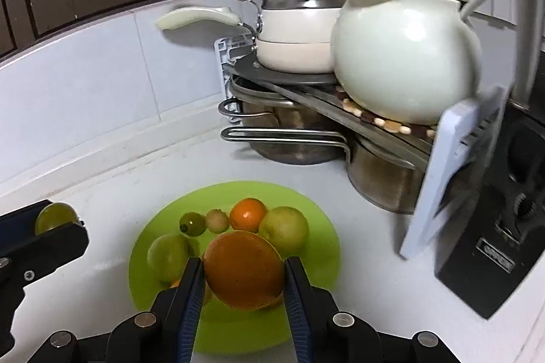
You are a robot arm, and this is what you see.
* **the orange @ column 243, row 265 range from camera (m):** 0.106
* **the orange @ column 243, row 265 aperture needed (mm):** 31
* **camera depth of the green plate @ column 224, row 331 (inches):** 9.0
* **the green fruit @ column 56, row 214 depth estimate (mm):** 131
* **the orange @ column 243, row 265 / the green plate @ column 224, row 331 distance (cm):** 15.7
